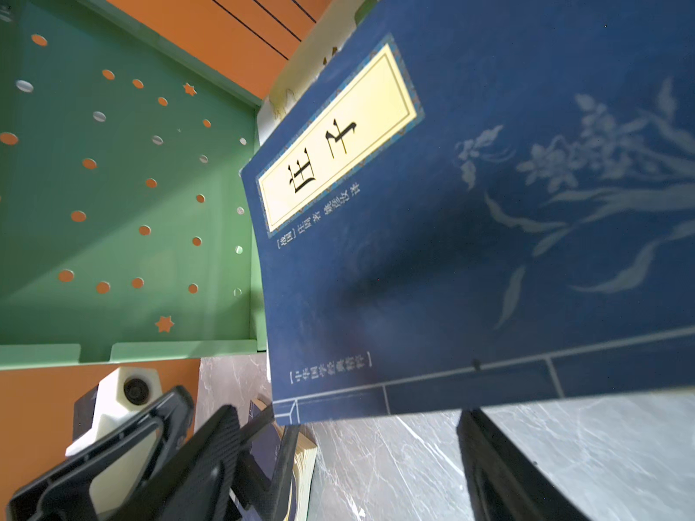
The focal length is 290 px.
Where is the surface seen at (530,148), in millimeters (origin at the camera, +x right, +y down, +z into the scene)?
(51, -29, 81)

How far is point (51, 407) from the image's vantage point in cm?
45.1

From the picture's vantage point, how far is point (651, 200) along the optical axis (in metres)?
0.06

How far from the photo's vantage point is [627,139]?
68 mm

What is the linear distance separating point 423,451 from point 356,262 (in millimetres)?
197

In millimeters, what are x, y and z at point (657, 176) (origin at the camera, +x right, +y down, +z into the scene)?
(69, -17, 64)

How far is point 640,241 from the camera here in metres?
0.07

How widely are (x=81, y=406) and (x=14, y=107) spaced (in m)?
0.18

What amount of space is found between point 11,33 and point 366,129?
0.653 feet

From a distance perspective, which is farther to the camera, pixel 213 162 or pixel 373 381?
pixel 213 162

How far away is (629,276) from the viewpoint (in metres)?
0.07

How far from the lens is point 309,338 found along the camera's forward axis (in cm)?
13.4

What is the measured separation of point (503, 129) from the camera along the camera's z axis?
3.38 inches

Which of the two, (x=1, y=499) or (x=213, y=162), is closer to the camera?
(x=213, y=162)

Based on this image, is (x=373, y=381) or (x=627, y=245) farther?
(x=373, y=381)

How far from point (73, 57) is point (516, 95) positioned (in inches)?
9.41

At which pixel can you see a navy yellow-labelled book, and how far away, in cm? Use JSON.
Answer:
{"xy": [481, 225], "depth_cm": 8.8}

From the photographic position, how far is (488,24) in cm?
9.0
